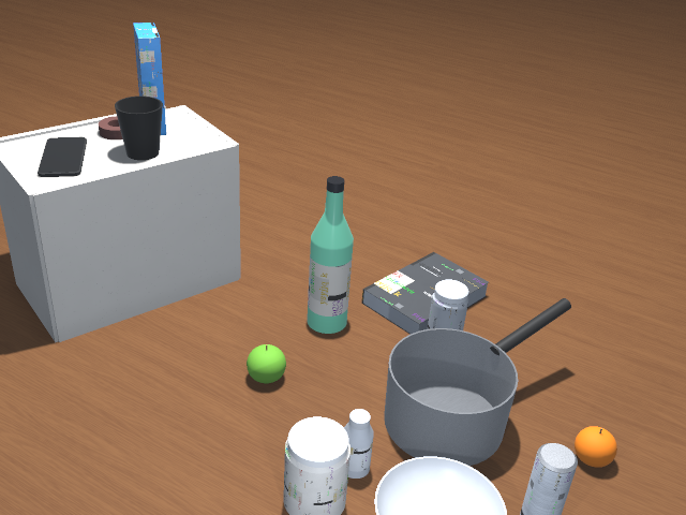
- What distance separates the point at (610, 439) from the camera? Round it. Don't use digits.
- Four feet.
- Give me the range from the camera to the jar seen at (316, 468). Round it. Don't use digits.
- Three feet.
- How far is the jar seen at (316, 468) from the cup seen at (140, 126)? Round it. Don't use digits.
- Two feet.
